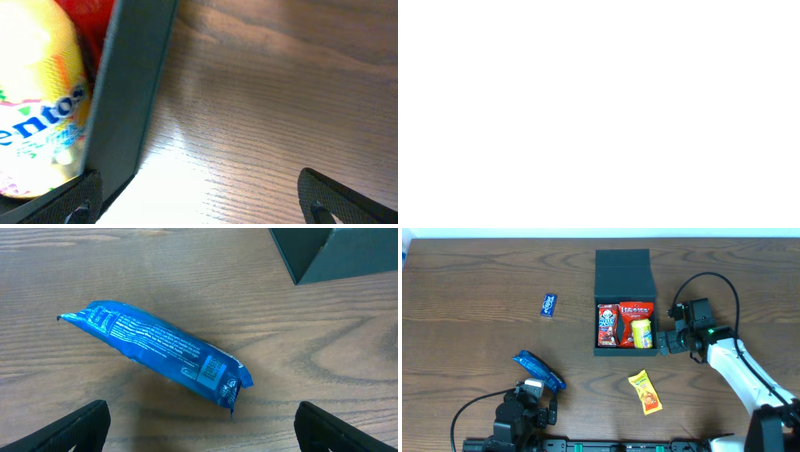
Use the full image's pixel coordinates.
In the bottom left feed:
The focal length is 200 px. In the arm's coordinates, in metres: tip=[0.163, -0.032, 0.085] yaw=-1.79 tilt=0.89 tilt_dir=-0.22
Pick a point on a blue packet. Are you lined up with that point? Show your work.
Blue packet: pixel (155, 349)
Going straight down, the gripper lands at: (198, 422)
Error right in the image ≈ -0.037 m
Error up in the image ≈ 0.057 m
Image right, in the arm's axes = (cos(yaw), sin(yaw)) = (cos(-1.79), sin(-1.79)) = (-0.217, -0.976)
Image up, in the arm's axes = (-sin(yaw), cos(yaw)) = (0.976, -0.217)
Move = error right × image right + error up × image up = -0.037 × (-0.217, -0.976) + 0.057 × (0.976, -0.217) = (0.064, 0.024) m
Target = tip + move = (0.163, -0.032) + (0.064, 0.024) = (0.227, -0.008) m
Length of the move = √(0.064² + 0.024²) = 0.068 m
Lined up (within 0.02 m)? 0.068 ≥ 0.02, so no
